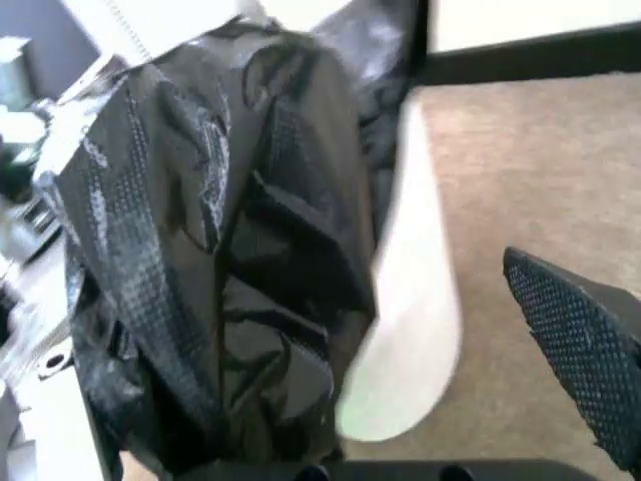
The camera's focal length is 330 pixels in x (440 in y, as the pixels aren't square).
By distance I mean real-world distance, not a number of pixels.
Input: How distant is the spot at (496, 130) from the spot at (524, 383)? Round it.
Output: Roughly 31 centimetres in a straight line.
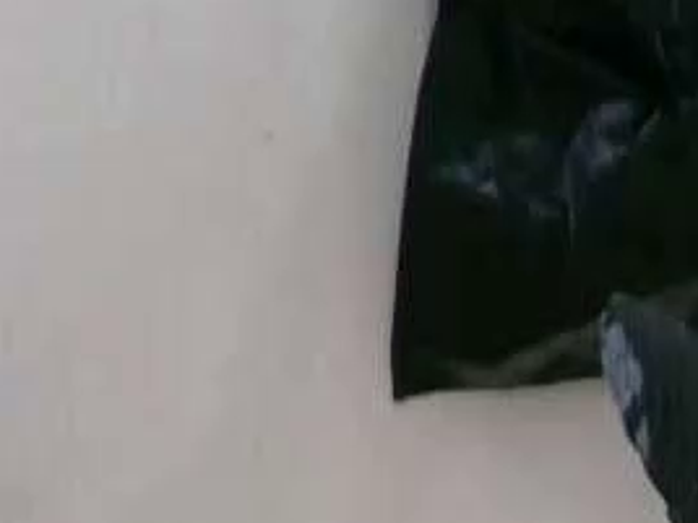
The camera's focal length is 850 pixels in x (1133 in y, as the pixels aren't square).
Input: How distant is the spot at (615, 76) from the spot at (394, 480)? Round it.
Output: Roughly 28 centimetres in a straight line.
